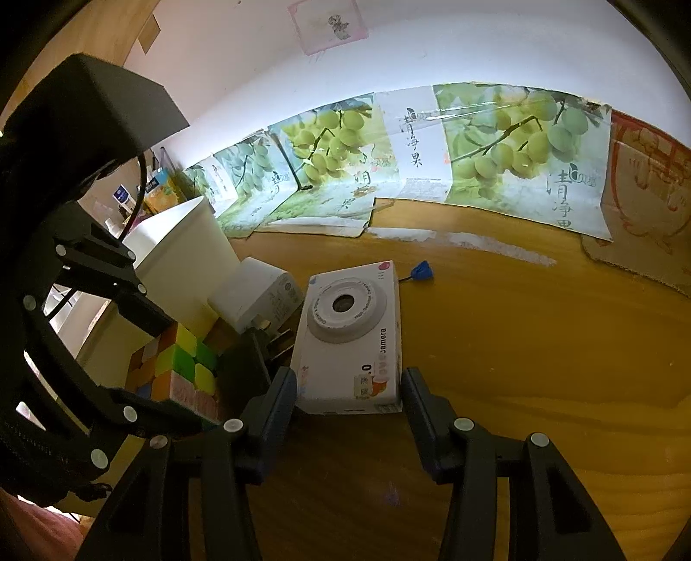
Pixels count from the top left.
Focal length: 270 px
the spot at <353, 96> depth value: 20 centimeters
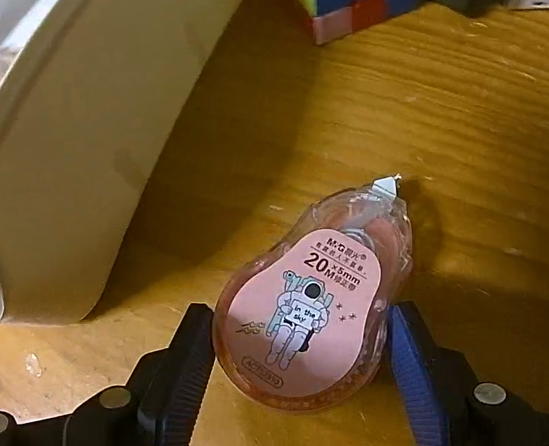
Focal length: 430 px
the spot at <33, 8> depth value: 22 centimeters
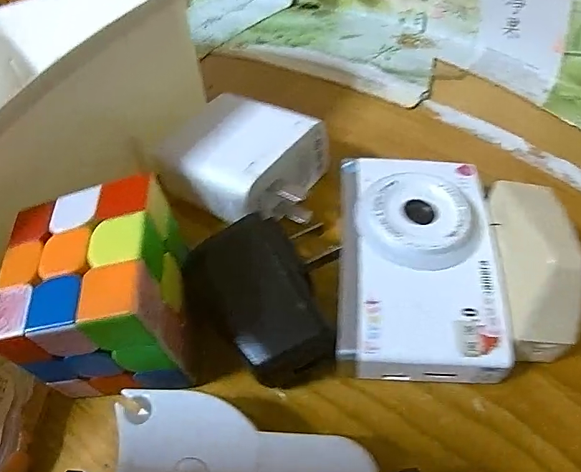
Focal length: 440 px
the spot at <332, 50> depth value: 28 centimeters
